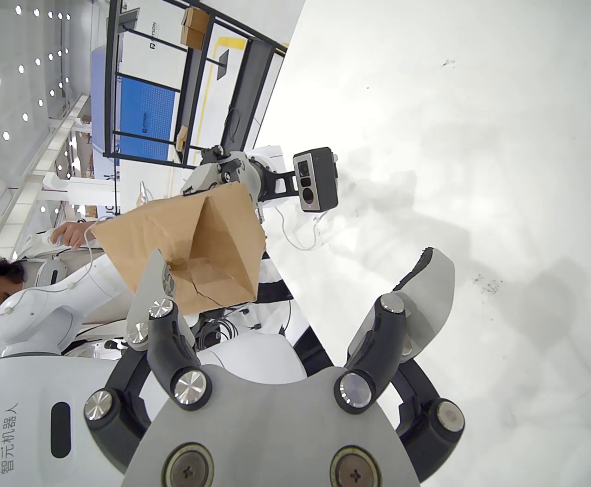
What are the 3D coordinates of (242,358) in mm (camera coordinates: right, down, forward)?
(-84, 260, 466)

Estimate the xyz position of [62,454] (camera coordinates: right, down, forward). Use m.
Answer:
(-0.266, 0.267, 0.233)

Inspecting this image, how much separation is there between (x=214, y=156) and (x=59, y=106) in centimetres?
641.3

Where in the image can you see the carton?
[199,234]

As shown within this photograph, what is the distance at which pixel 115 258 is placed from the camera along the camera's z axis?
149mm

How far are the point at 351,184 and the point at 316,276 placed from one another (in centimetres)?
19.1

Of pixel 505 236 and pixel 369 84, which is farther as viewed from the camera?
pixel 369 84

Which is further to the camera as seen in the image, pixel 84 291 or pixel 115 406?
pixel 84 291

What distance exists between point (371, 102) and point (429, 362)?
1.250 ft

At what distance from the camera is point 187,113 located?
1.301m

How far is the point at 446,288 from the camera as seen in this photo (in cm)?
7.5

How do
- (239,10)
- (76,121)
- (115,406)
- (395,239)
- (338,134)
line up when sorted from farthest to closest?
(76,121) → (239,10) → (338,134) → (395,239) → (115,406)

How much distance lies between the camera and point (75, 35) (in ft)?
11.587

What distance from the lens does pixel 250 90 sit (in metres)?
1.220

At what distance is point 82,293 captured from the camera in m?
0.425

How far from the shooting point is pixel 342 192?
389 mm

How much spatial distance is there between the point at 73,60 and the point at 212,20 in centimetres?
518.2

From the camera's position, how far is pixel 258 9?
1.742 meters
